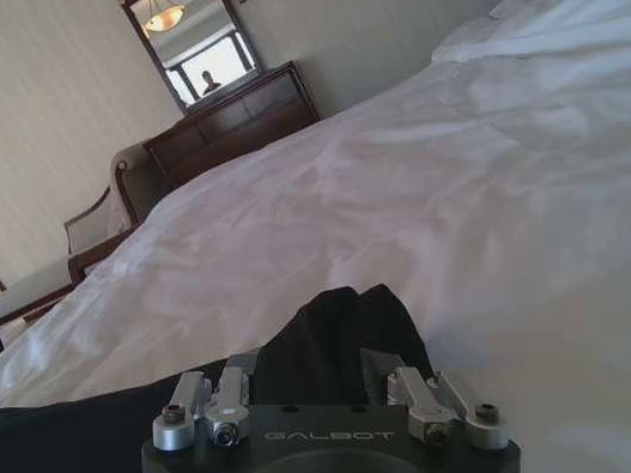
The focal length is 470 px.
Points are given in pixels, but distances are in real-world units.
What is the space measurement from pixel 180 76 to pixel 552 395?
368.6cm

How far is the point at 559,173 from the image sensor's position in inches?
15.27

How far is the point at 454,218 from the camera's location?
0.417 m

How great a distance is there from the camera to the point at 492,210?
1.289 ft

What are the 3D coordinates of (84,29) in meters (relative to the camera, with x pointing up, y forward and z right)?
(1.533, 3.423, -1.708)

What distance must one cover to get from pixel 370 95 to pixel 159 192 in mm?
1724

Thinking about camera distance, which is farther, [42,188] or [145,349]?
[42,188]

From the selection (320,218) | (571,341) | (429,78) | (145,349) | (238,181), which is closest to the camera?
(571,341)

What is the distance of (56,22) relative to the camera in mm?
3407

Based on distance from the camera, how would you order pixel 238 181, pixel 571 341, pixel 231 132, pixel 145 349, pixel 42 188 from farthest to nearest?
pixel 42 188
pixel 231 132
pixel 238 181
pixel 145 349
pixel 571 341

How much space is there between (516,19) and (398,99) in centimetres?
28.5

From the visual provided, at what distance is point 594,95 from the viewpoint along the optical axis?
1.771ft

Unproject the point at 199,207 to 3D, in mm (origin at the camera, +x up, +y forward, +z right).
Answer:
(68, 1109, -277)

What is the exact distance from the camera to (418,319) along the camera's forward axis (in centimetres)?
32.6

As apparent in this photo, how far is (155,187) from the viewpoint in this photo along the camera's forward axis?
3.430 m

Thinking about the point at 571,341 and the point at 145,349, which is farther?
the point at 145,349

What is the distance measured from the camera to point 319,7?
334.8 cm

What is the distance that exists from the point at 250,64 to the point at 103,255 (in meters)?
2.114

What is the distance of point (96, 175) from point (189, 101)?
103.5 centimetres

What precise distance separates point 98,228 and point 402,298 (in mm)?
3939

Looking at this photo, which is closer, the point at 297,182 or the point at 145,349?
the point at 145,349

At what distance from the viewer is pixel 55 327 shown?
0.769 meters

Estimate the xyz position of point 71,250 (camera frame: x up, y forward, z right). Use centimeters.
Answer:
(-12.2, 387.5, -208.2)
